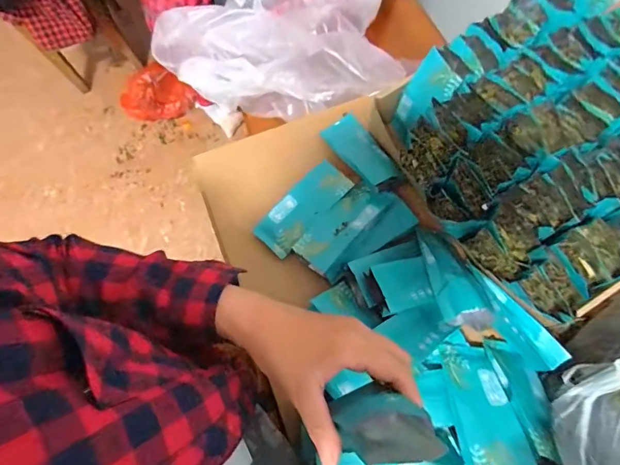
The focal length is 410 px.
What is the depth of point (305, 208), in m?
0.516
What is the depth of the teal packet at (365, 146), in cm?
54.4
